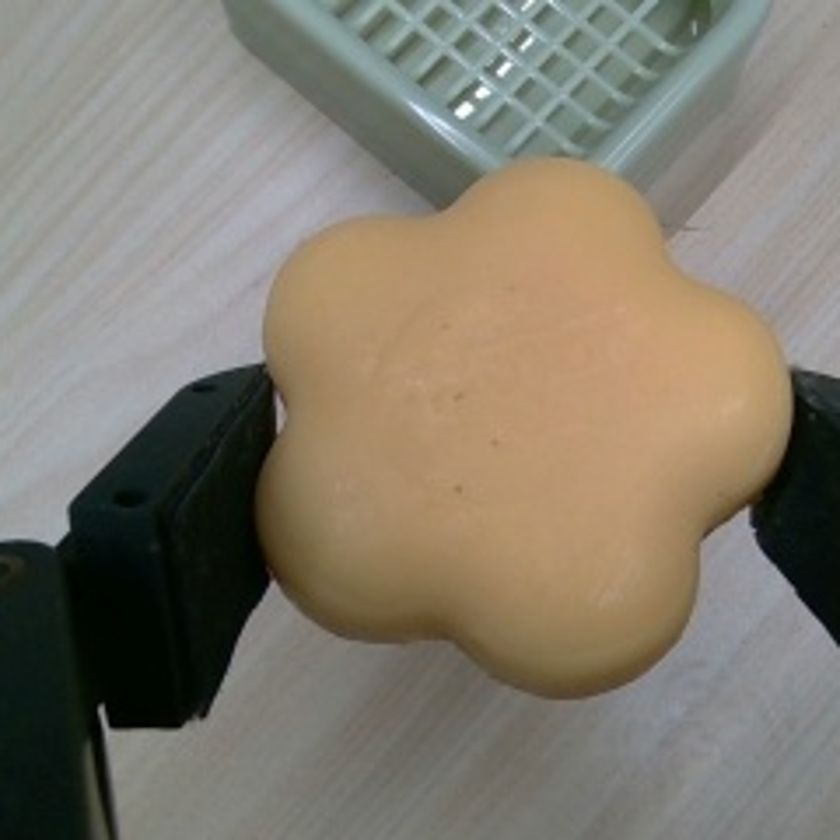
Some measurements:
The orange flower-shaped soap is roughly 5.7 cm across.
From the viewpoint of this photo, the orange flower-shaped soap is 8.0 cm away.
